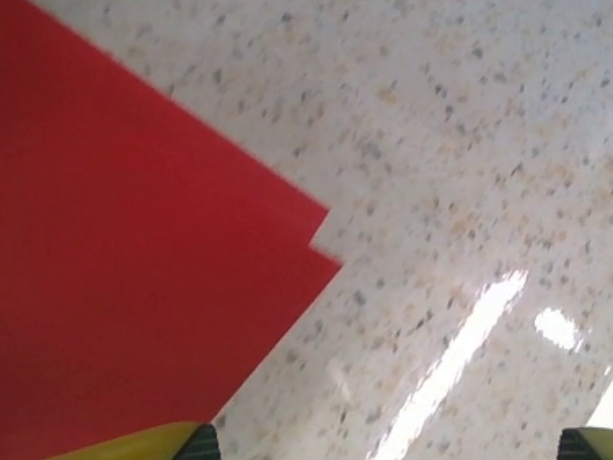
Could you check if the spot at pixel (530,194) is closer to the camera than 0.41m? Yes
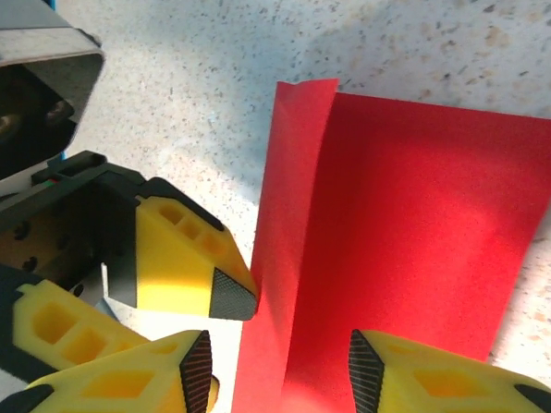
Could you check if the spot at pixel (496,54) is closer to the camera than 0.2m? Yes
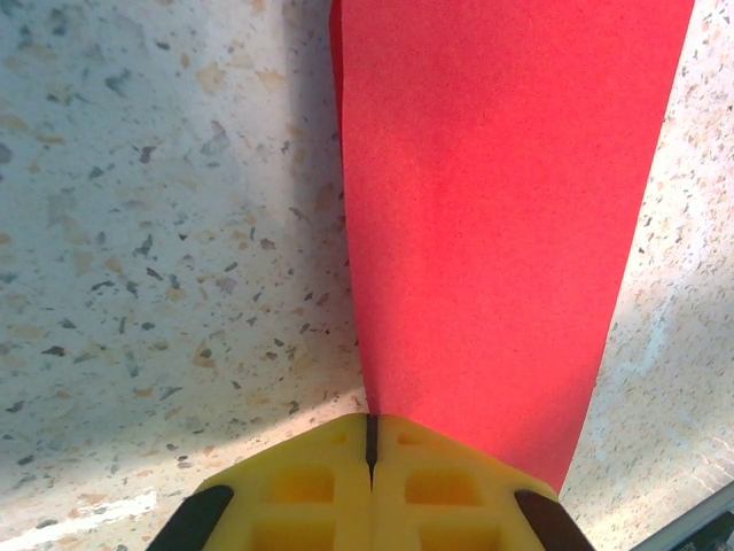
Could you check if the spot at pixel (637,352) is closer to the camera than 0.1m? No
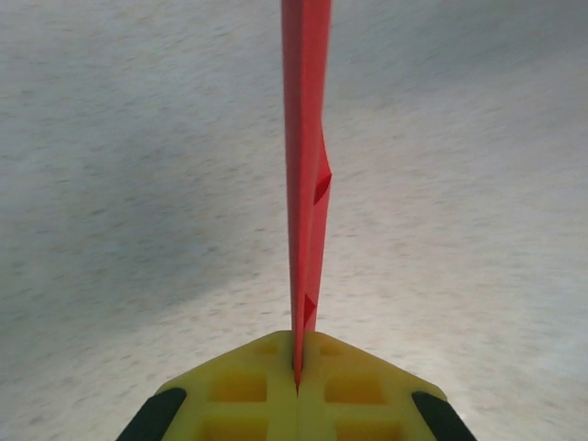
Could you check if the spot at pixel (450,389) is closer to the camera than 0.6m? Yes
